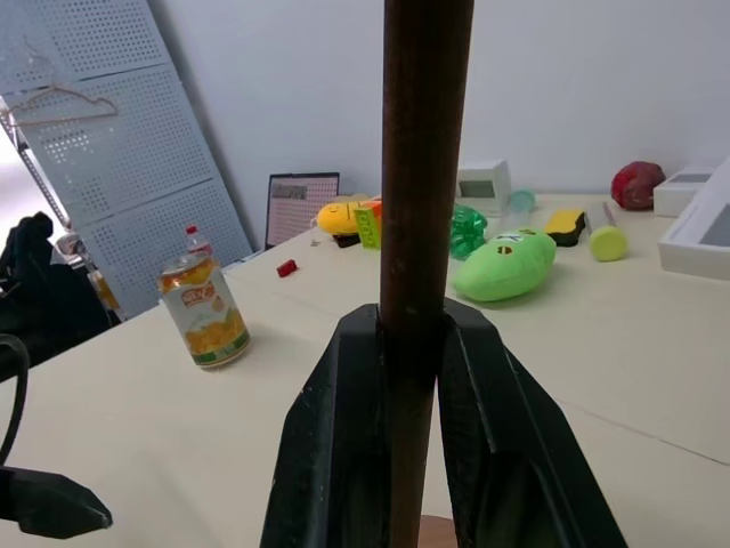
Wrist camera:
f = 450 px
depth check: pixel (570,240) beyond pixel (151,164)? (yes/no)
No
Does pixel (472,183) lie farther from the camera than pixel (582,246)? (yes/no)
Yes
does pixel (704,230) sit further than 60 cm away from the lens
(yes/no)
No
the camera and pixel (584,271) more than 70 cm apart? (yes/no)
No
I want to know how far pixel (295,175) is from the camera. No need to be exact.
107 cm
